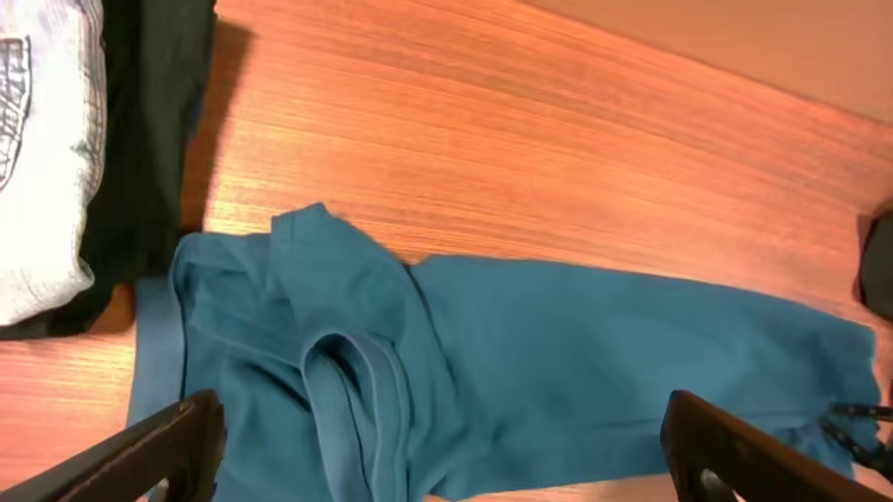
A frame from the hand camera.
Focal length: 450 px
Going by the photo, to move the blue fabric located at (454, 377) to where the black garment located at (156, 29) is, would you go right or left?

left

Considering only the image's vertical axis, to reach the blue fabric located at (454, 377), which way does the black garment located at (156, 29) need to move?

down

